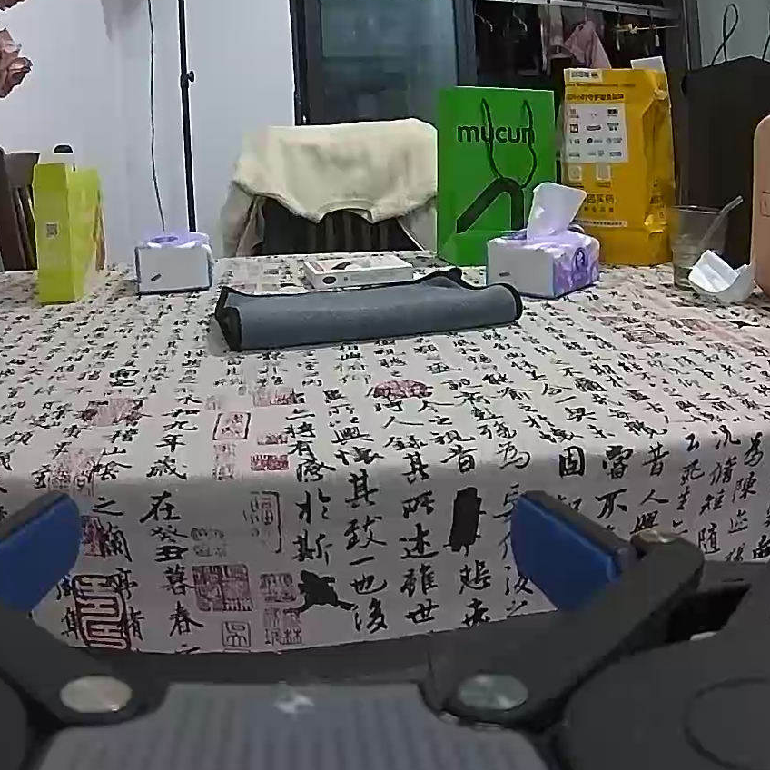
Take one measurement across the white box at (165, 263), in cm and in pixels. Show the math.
Real span ≈ 10.3 cm
Opposite edges: (136, 265), (213, 260)
Apparent span = √((213 - 136)² + (265 - 260)²) = 77 px
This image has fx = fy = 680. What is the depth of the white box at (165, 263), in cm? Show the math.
Depth = focal length × real span / apparent span = 680 × 10.3 / 77 = 91.0 cm
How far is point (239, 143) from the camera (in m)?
2.316
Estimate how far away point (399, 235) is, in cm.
188.2
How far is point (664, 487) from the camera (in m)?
0.393
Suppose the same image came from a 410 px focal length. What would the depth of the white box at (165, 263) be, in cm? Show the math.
Depth = focal length × real span / apparent span = 410 × 10.3 / 77 = 54.8 cm
